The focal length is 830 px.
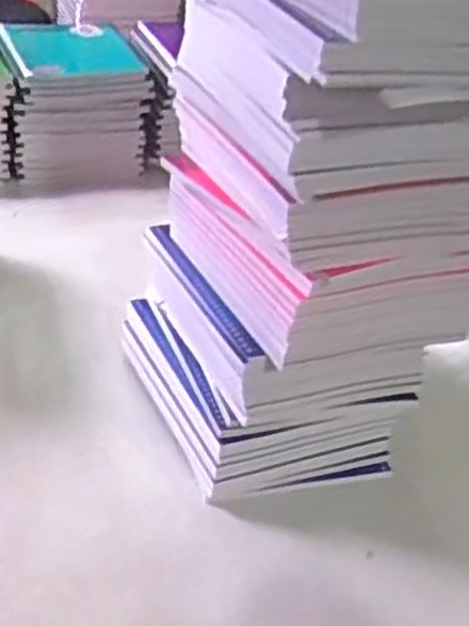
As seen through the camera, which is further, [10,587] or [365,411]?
[365,411]

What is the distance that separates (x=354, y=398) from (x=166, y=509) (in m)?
0.16

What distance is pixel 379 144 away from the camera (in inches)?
23.44

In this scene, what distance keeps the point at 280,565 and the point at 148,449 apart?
0.14m

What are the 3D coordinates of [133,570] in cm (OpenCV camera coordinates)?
(-6.5, 16.5, 51.8)

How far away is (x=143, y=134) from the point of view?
38.04 inches

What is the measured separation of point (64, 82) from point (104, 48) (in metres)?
0.17

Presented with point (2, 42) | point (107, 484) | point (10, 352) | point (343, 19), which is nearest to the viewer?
point (343, 19)

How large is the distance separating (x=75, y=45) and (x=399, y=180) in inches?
25.18

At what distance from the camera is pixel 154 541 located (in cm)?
54.0

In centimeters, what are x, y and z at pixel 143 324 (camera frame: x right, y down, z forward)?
(-7.5, 1.0, 68.0)

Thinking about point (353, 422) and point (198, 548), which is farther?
point (353, 422)

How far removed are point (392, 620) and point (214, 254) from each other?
0.28 m

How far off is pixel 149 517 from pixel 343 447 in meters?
0.16

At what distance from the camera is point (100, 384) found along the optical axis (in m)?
0.69

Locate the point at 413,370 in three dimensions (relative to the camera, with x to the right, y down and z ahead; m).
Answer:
(0.132, 0.043, 0.616)

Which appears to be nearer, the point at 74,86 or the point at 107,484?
the point at 107,484

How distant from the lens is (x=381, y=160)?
0.60 metres

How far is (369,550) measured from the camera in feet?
1.82

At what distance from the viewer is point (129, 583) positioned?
0.51 meters

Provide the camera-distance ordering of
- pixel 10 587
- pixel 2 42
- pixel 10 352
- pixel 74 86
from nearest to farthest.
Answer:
pixel 10 587
pixel 10 352
pixel 74 86
pixel 2 42

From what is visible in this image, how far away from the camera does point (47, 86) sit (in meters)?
0.94

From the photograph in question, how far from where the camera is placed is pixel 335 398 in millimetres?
609
